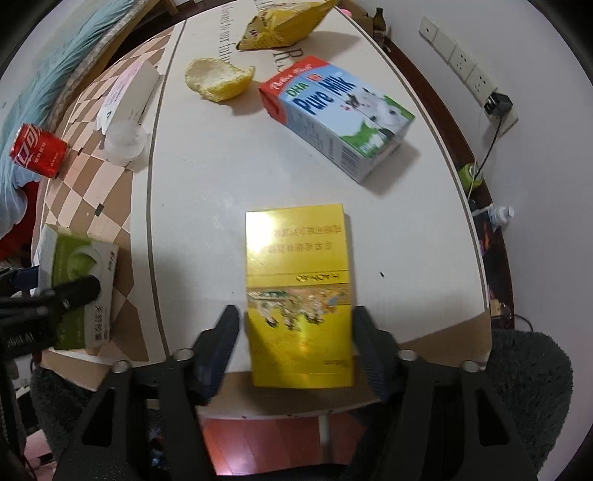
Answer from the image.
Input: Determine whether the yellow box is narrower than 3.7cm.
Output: No.
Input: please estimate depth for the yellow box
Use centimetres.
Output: 11.5cm.
